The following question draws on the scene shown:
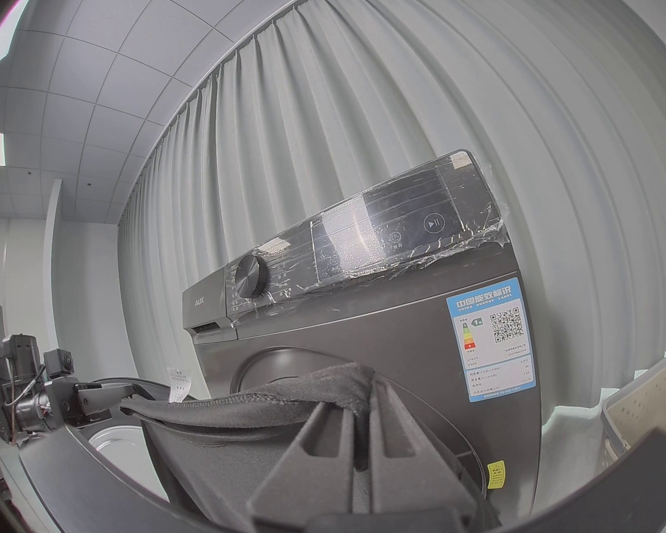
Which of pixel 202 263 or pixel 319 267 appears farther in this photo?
pixel 202 263

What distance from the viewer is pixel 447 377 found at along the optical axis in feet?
0.56

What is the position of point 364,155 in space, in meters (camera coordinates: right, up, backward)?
(0.116, 0.432, -0.759)

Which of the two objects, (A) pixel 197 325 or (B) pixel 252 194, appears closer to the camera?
(A) pixel 197 325

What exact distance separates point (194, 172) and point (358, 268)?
1709 mm

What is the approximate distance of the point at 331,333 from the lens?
232 mm

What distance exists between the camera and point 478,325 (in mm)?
156

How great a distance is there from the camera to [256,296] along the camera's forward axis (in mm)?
280

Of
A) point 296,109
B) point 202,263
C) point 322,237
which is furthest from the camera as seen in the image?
point 202,263

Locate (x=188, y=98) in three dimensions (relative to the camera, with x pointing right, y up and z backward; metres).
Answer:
(-1.572, 1.733, -1.638)

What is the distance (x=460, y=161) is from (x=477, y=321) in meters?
0.15

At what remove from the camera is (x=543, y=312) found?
44.3 centimetres

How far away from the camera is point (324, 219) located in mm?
236

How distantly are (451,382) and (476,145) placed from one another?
740mm

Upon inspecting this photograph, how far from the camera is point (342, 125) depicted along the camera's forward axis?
0.80 metres

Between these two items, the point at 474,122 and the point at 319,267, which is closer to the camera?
the point at 319,267

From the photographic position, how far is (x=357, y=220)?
0.693ft

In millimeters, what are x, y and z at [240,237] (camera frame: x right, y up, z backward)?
(-480, 146, -1067)

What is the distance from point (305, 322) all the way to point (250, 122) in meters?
1.33

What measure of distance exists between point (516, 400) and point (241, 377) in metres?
0.40

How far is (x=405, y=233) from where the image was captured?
18.1 cm

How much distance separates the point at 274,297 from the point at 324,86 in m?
1.11

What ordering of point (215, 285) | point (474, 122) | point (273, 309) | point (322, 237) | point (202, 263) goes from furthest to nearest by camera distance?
point (202, 263) → point (474, 122) → point (215, 285) → point (273, 309) → point (322, 237)
